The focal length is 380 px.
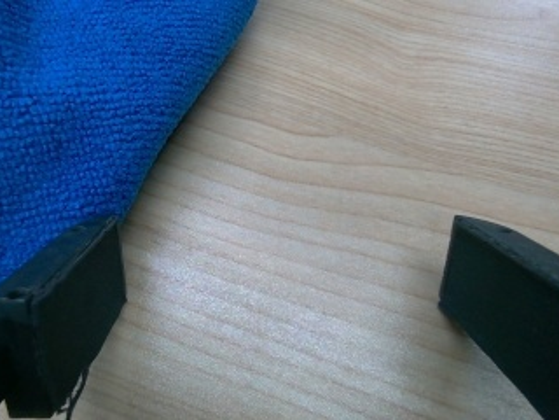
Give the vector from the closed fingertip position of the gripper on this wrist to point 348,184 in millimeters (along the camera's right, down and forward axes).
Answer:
(21, -14, 7)

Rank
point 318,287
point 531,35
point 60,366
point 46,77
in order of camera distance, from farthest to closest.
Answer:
point 531,35, point 318,287, point 46,77, point 60,366

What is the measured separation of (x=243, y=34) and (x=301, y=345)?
0.389 feet

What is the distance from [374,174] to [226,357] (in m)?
0.07

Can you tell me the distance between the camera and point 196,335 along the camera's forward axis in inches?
3.78

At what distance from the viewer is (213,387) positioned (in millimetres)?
90

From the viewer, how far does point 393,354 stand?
0.10m

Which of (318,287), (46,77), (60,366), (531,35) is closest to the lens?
(60,366)

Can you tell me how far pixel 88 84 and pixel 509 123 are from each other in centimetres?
13.2

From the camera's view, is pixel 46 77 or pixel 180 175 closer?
pixel 46 77

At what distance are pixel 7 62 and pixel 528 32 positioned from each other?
18.1 cm

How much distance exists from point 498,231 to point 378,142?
0.183 ft

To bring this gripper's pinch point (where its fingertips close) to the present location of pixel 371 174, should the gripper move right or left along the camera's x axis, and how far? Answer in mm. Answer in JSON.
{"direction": "right", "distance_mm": 29}

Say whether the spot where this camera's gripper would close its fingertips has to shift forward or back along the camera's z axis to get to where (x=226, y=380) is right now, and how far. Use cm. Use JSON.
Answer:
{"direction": "back", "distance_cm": 2.1}

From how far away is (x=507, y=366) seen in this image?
0.239 feet

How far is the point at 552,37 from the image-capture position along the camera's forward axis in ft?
0.52

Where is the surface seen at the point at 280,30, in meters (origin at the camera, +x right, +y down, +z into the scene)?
(0.000, -0.071, 0.151)

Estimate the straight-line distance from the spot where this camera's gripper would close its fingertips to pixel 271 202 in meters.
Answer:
0.009

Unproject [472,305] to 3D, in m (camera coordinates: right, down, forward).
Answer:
(0.040, 0.020, 0.081)

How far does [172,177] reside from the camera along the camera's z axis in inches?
4.60

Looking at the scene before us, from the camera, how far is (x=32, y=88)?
0.08 meters

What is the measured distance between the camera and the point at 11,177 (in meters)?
0.08

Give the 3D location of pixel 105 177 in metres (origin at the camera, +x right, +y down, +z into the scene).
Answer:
(-0.041, -0.008, 0.086)

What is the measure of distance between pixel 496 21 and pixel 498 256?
5.14 inches

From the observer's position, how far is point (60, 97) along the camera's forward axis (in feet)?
0.27

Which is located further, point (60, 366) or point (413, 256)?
point (413, 256)

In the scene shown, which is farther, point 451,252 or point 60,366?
point 451,252
